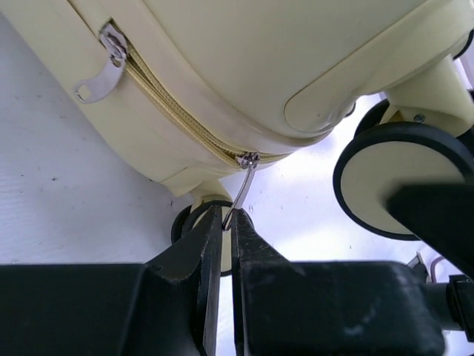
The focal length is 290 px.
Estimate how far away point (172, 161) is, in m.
0.17
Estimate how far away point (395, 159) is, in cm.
11.2
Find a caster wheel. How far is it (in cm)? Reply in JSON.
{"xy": [392, 153], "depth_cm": 11.1}
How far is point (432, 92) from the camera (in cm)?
10.5
